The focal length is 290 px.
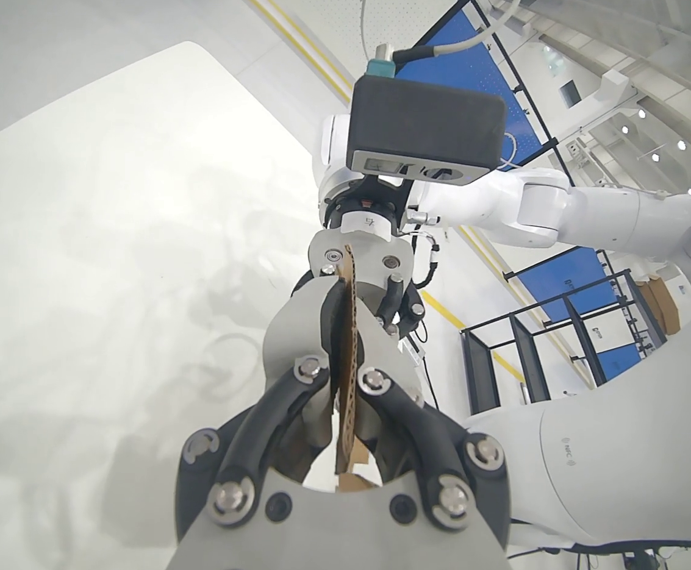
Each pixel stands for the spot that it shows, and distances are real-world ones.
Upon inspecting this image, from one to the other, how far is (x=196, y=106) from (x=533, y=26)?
6555mm

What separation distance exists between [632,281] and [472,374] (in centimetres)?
106.1

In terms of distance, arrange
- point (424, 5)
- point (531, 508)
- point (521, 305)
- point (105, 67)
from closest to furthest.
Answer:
point (531, 508)
point (105, 67)
point (424, 5)
point (521, 305)

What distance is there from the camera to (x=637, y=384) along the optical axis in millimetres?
358

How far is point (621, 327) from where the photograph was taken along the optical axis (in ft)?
11.027

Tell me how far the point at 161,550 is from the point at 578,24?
6.653m

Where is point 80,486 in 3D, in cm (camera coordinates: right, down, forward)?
(-18.8, 14.1, 18.0)

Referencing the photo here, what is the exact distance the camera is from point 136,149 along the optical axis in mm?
326

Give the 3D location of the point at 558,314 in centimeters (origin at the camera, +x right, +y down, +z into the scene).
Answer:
(252.9, 34.2, 338.8)

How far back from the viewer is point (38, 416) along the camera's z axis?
7.13 inches

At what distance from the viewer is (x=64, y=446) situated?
7.25 inches

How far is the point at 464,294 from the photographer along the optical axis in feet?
8.626

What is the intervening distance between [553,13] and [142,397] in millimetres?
6868

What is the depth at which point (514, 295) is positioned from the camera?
368.4 cm

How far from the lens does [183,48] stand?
1.507 ft

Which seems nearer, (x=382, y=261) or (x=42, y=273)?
(x=382, y=261)

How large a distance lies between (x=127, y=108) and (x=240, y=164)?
15.0cm

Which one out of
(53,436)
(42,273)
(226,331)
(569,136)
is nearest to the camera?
(53,436)

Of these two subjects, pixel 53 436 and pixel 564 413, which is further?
pixel 564 413

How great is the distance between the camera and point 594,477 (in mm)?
354

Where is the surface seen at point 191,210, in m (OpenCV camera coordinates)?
(-0.184, -0.090, 0.349)

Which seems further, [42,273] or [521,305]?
[521,305]

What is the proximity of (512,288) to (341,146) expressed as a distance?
4065mm
